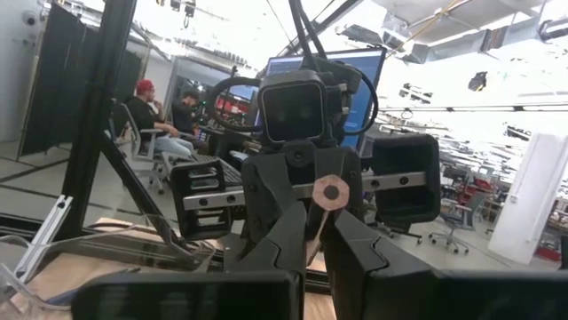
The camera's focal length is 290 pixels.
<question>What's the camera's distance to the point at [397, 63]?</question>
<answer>Maybe 496.2 centimeters.</answer>
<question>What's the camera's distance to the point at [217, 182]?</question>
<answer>Maybe 22.0 centimeters.</answer>
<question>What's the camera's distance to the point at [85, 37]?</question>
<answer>Maybe 356.0 centimeters.</answer>
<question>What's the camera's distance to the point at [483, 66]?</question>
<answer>Maybe 439.0 centimeters.</answer>
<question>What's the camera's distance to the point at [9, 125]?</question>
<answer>Maybe 347.9 centimeters.</answer>
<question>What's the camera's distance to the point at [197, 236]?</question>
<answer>Maybe 20.9 centimeters.</answer>
